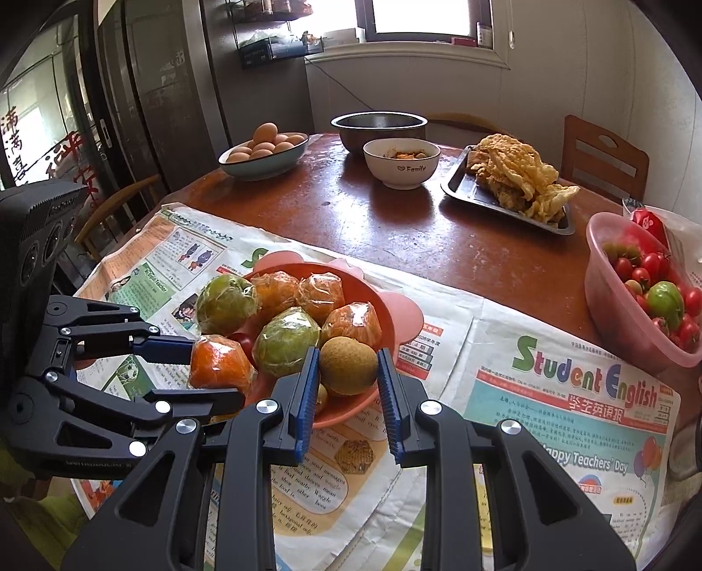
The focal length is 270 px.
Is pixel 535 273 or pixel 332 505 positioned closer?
pixel 332 505

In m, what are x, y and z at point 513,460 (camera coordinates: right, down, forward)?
(0.044, 0.046, 0.051)

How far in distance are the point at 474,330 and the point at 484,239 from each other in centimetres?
13.7

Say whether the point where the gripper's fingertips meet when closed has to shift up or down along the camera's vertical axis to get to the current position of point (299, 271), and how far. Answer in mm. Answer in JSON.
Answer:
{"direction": "up", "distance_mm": 53}

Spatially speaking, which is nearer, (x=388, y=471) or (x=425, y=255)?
(x=388, y=471)

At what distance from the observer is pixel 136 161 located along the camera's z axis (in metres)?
1.054

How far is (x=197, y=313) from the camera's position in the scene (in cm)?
17.9

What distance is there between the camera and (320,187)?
40.2 centimetres

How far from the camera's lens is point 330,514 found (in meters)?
0.122

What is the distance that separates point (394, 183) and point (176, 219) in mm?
362

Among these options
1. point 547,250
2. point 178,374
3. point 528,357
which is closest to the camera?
point 528,357

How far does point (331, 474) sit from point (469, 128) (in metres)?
1.231

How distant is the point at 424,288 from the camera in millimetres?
238

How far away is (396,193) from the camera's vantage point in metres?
0.371

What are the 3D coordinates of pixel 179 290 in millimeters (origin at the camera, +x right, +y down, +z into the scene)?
(-197, 0, 271)

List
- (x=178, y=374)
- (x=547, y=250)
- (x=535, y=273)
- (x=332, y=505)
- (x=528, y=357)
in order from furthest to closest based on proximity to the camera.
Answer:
(x=547, y=250) > (x=535, y=273) > (x=178, y=374) > (x=528, y=357) > (x=332, y=505)

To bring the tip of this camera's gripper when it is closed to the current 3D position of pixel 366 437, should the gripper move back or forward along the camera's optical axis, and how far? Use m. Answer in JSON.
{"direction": "forward", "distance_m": 0.028}

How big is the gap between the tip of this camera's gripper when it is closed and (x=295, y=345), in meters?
0.051

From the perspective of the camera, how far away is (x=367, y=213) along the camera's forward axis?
0.337 metres

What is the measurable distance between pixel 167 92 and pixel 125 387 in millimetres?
1035

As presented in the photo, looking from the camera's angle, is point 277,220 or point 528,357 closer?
point 528,357

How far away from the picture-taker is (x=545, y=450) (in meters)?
0.051

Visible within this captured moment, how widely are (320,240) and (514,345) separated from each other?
230 millimetres

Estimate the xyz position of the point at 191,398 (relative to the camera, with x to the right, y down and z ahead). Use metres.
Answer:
(-0.079, 0.054, 0.112)

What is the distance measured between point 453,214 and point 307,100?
44.21 inches

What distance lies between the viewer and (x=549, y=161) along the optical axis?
0.820 meters

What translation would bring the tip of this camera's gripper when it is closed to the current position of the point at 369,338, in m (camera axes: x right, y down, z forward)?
(0.013, -0.006, 0.041)
